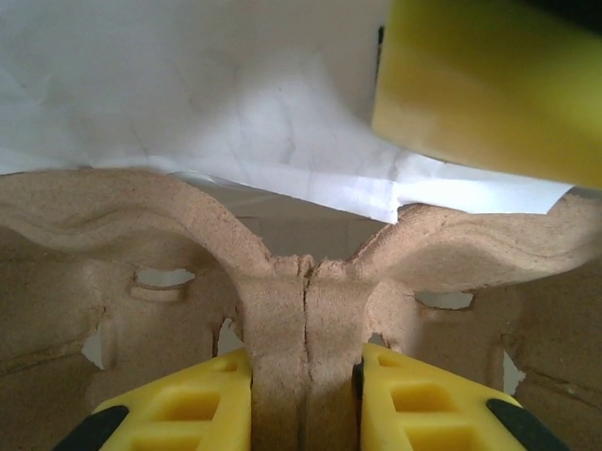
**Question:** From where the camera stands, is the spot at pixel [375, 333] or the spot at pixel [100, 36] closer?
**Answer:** The spot at pixel [100, 36] is closer to the camera.

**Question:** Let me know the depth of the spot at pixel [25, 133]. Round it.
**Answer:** The depth is 3 inches.

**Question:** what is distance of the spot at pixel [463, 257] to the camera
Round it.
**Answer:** Somewhere near 3 inches.

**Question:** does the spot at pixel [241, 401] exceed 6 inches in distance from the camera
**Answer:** no

